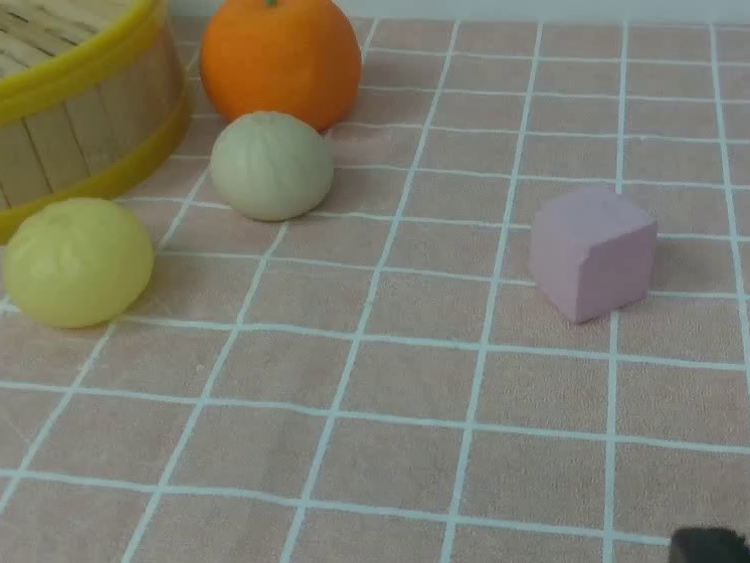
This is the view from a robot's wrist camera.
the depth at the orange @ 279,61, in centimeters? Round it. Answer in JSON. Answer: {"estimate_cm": 42}
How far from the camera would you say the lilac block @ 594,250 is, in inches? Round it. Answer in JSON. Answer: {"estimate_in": 13}
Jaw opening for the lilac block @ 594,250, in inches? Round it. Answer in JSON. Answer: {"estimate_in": 2}
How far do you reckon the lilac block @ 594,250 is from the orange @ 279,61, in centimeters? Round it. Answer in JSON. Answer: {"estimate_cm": 19}
